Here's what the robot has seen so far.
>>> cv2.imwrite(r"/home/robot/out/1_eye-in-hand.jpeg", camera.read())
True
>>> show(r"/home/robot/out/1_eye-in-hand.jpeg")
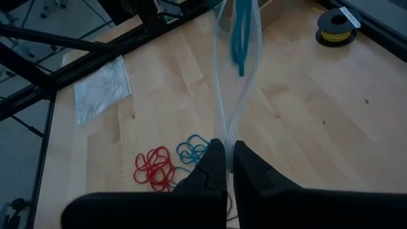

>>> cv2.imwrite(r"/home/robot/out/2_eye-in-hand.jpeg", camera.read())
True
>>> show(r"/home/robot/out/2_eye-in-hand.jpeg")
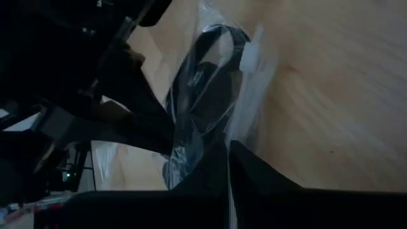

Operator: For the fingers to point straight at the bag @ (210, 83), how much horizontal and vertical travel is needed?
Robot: 0.7 centimeters to the left, then 2.3 centimeters up
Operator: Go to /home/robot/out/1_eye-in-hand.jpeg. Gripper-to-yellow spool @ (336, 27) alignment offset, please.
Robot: 22.2 centimeters to the right, then 7.5 centimeters up
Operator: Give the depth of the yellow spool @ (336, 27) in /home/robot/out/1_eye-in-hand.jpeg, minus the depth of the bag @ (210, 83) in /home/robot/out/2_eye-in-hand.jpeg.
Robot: 20.8 centimeters
